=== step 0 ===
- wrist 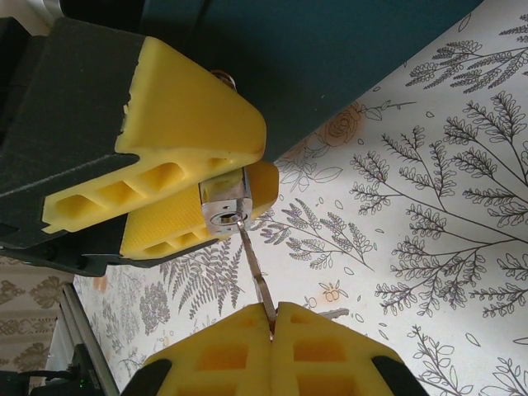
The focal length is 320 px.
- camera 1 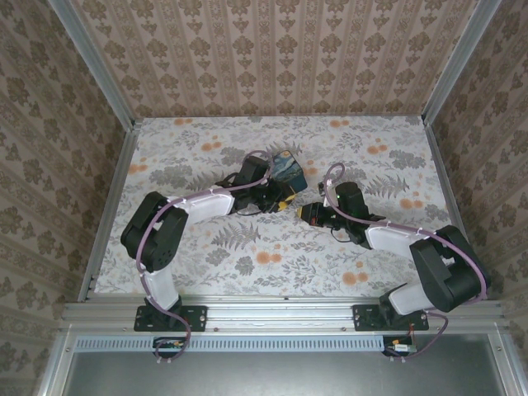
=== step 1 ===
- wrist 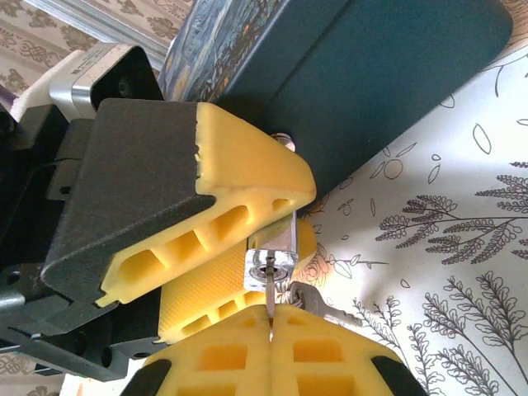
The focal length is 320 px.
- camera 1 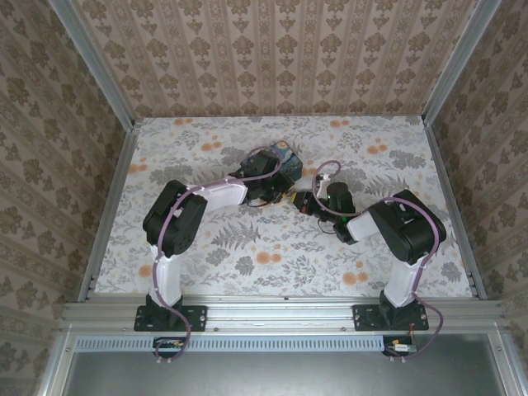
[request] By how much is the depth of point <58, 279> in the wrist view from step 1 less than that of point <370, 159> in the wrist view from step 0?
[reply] 10.2cm.
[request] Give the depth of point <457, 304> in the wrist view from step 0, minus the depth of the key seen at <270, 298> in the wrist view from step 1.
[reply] 3.8cm.
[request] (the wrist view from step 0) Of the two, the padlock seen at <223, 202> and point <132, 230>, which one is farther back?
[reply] Point <132, 230>.
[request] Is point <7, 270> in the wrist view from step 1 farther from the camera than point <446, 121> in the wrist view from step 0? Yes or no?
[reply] No.
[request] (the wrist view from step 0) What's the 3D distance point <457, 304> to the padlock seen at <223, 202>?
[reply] 10.5cm.
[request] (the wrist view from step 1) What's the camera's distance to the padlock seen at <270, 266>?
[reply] 9.9cm.
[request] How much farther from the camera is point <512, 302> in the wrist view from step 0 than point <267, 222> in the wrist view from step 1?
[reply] 2.4cm.
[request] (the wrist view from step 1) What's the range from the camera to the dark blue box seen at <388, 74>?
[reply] 10.9cm.
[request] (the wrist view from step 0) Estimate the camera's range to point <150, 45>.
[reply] 8.4cm.
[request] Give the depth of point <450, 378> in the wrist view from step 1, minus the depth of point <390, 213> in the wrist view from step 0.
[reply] -5.8cm.
